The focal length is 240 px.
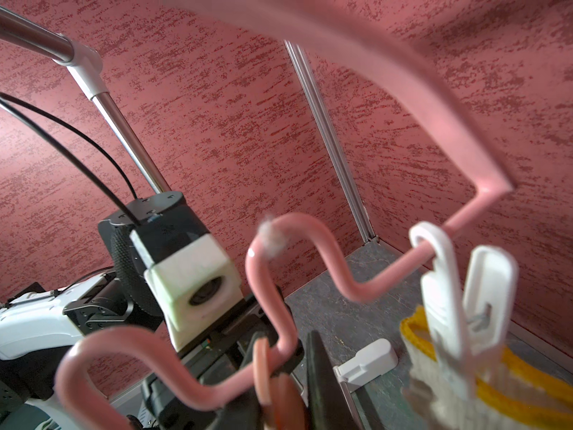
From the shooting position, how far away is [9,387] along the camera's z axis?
0.298 meters

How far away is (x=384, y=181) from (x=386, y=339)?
1.148ft

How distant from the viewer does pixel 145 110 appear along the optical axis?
627 millimetres

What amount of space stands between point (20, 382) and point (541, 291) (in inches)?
28.83

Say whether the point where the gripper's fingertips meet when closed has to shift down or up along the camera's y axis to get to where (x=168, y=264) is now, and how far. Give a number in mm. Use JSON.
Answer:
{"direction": "up", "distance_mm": 28}

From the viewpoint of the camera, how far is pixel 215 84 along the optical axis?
650 millimetres

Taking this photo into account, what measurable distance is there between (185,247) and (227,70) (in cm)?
66.5

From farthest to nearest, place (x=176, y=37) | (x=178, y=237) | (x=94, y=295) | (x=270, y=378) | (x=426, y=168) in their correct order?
(x=176, y=37)
(x=426, y=168)
(x=94, y=295)
(x=178, y=237)
(x=270, y=378)

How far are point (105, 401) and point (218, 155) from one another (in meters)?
0.672

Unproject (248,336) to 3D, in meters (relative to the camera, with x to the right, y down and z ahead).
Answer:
(-0.025, 0.073, 0.158)

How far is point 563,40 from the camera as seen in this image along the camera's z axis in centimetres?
20.9

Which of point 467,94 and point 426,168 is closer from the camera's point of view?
point 467,94

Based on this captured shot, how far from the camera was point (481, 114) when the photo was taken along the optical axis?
307mm

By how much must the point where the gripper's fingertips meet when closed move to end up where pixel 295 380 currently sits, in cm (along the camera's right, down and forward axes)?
(0.1, -0.4, -2.6)

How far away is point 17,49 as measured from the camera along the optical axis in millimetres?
537

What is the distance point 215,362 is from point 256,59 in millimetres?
705

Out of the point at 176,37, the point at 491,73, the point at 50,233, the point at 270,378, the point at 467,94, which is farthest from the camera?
the point at 50,233

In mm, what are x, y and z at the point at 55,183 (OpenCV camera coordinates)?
(-593, -76, 619)

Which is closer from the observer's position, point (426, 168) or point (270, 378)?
point (270, 378)

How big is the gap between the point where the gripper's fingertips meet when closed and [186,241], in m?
0.065

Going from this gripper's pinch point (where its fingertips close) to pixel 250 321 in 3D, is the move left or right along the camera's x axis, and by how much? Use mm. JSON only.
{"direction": "left", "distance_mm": 26}

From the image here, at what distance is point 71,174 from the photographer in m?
0.622

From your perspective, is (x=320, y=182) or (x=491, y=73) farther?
(x=320, y=182)

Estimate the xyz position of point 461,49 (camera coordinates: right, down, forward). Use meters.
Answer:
(0.214, -0.188, 0.288)

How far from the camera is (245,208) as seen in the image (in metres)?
0.758

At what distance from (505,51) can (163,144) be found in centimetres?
69.8

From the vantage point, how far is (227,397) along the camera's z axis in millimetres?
64
